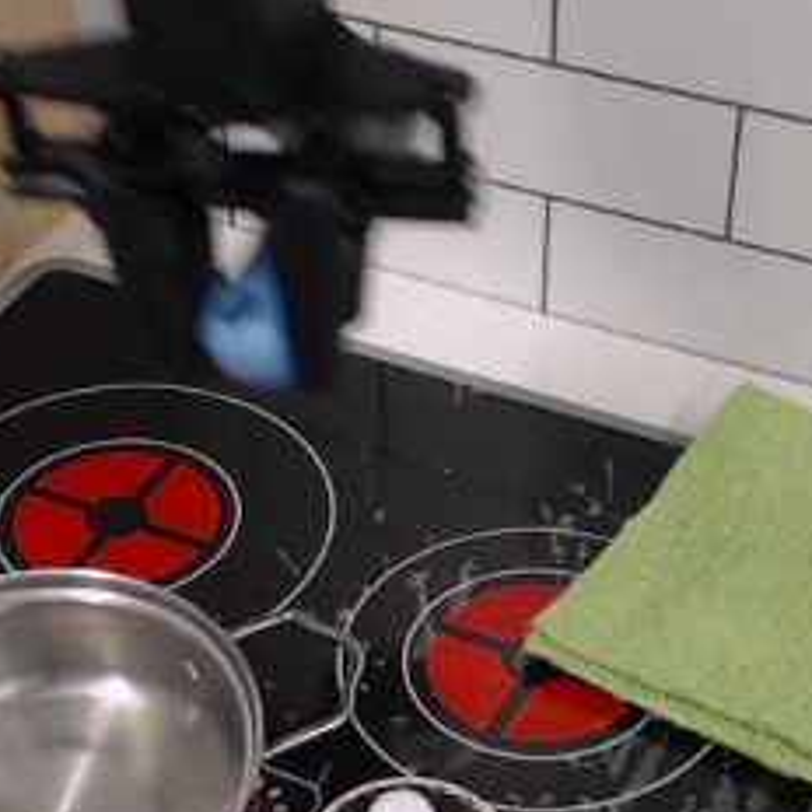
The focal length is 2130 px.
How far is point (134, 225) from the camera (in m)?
0.440
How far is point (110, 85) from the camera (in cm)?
42.8
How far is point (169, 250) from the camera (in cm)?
45.0
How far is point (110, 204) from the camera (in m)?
0.437
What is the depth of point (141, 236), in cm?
44.1
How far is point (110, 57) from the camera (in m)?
0.437
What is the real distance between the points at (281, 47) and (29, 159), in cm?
6.2
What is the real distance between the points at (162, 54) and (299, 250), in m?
0.047
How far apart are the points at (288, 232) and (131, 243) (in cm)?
3.5
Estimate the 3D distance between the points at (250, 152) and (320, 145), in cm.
2.1
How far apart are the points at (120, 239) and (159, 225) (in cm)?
0.9
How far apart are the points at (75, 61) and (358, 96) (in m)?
0.063
